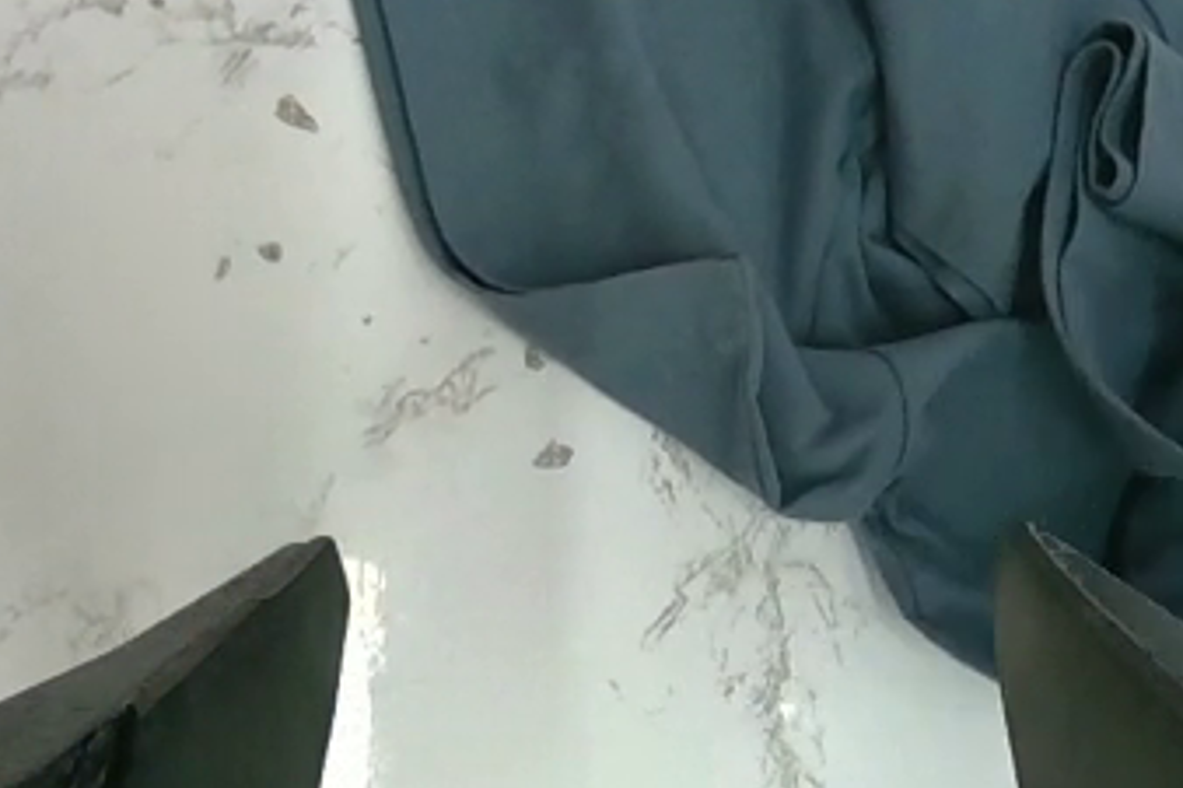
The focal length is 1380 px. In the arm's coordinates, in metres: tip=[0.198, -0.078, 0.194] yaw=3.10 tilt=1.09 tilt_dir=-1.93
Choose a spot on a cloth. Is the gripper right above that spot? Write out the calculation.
Cloth: at (873, 152)
Spot straight below the gripper: (246, 573)
Gap right in the image: about 0.168 m
Gap up in the image: about 0.119 m
Image right, in the arm's axes = (cos(yaw), sin(yaw)) = (cos(3.10), sin(3.10)) = (-0.999, 0.042)
Image up, in the arm's axes = (-sin(yaw), cos(yaw)) = (-0.042, -0.999)
Move = gap right * image right + gap up * image up = 0.168 * (-0.999, 0.042) + 0.119 * (-0.042, -0.999) = (-0.173, -0.112) m
Target = tip + move = (0.198, -0.078) + (-0.173, -0.112) = (0.025, -0.190) m
Length of the move = sqrt((-0.173)^2 + (-0.112)^2) = 0.206 m
Lined up (within 0.02 m)? 0.206 >= 0.02, so no
